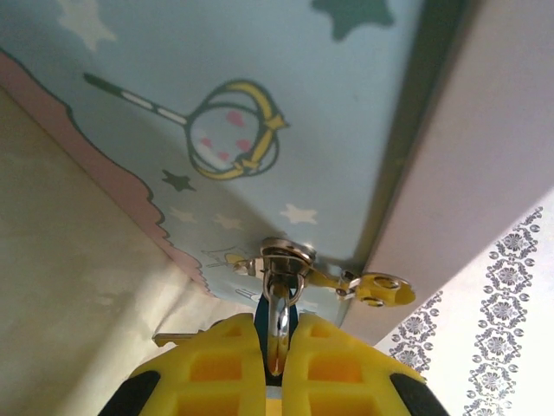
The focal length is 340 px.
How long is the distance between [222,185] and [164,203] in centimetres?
2.0

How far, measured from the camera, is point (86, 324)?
81 millimetres

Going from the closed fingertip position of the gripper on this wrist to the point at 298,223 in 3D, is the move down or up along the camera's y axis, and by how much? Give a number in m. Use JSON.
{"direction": "up", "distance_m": 0.032}

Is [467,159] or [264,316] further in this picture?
[264,316]

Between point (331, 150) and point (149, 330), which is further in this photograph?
point (149, 330)

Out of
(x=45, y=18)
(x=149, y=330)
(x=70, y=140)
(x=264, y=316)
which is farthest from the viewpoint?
(x=149, y=330)

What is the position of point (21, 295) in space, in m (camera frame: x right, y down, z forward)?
(-0.046, 0.016, 0.062)

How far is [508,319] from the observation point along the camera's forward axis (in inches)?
22.55

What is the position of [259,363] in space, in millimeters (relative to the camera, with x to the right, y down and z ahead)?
(-2, 30, 67)

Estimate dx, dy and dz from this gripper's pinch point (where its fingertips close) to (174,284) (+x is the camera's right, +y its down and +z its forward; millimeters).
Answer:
(-35, -8, 27)

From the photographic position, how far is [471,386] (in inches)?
22.53

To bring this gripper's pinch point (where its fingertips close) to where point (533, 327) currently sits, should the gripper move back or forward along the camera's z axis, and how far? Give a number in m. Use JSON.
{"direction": "forward", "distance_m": 0.470}

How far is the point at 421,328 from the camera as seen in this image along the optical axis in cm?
59.8

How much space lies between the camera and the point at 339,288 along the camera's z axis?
90 millimetres

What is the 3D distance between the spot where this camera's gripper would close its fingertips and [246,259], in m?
0.022

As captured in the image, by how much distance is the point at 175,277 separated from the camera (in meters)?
0.121

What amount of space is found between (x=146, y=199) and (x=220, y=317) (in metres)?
0.116

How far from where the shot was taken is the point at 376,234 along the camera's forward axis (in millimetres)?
63

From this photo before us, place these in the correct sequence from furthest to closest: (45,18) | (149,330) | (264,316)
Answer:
(149,330)
(264,316)
(45,18)

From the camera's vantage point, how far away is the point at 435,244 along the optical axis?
6.0cm

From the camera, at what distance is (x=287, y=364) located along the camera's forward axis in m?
0.067

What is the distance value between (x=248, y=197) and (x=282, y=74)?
0.029 metres

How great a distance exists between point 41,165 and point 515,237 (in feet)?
2.310

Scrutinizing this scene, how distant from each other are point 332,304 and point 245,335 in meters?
0.036

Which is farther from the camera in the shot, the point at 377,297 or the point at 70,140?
the point at 377,297

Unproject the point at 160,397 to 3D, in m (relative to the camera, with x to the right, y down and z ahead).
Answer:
(-0.018, 0.031, 0.056)
